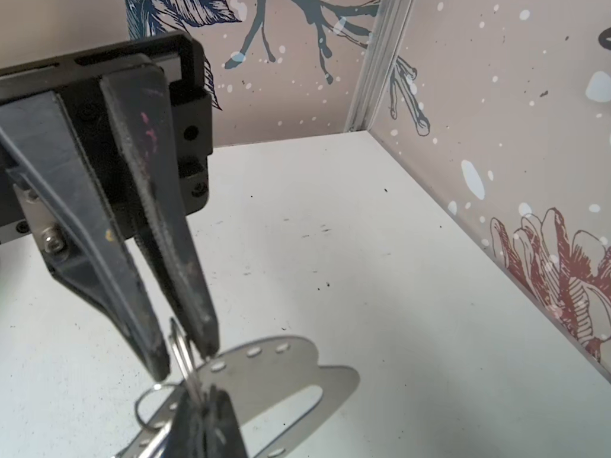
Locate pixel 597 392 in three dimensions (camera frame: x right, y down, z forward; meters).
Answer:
(0.311, 0.165, 0.564)

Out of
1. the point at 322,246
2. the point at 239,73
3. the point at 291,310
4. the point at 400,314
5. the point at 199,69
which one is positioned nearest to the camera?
the point at 199,69

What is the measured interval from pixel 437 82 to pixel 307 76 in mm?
231

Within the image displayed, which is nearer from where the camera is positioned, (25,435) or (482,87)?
(25,435)

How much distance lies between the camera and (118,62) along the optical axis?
0.123 m

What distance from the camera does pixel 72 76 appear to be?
0.364 ft

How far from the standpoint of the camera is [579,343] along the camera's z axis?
2.099 feet

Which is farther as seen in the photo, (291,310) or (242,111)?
(242,111)

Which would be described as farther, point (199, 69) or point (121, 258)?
point (199, 69)

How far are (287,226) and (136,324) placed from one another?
54.9cm

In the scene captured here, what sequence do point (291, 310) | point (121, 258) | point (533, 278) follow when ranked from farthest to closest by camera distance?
point (533, 278), point (291, 310), point (121, 258)

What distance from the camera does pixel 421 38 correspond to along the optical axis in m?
0.762

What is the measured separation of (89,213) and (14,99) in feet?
0.153

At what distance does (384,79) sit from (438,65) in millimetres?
129

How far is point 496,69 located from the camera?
66.3 cm

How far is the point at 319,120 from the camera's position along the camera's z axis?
896 mm

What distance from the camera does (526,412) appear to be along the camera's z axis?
0.523m

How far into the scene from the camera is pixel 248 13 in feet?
2.206

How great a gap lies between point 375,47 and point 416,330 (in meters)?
0.519

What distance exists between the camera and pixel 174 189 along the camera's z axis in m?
0.105

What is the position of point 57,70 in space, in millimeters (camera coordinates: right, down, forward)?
(-80, -48, 112)

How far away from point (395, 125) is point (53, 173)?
825mm

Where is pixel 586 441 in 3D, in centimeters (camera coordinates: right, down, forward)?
(27.3, 19.7, 51.8)
